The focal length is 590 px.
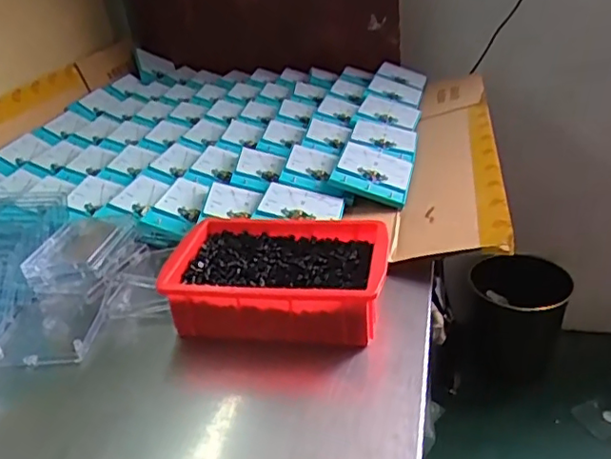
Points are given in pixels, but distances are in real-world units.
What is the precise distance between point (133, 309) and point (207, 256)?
3.58 inches

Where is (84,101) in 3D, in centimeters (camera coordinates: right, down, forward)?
(-39.6, -22.9, 105.9)

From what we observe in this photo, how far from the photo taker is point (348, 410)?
467mm

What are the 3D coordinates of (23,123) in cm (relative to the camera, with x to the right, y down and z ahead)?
(-42.9, -16.1, 90.1)

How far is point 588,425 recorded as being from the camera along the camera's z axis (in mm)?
1390

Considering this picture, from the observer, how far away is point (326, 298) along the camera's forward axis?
0.493 m

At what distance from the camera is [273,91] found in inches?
41.37

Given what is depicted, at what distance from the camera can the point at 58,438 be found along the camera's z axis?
448mm

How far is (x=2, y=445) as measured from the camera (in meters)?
0.452

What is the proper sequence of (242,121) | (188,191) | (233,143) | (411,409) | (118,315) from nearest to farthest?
(411,409) < (118,315) < (188,191) < (233,143) < (242,121)

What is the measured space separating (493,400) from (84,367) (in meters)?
1.069

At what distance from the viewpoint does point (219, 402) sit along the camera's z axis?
473 millimetres

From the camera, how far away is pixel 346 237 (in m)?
0.600

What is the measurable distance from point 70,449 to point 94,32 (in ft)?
2.934

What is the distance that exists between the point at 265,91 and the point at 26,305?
590 mm

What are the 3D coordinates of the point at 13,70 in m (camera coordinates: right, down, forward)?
(-0.519, -0.282, 1.054)

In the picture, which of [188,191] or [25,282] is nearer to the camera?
[25,282]

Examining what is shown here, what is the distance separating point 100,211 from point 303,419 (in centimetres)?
37.1

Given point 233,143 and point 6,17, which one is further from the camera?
point 6,17

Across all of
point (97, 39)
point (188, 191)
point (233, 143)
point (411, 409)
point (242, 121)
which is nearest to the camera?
point (411, 409)

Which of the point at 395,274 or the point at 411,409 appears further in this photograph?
the point at 395,274

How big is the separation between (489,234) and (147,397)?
1.201ft

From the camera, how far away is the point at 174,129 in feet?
3.110
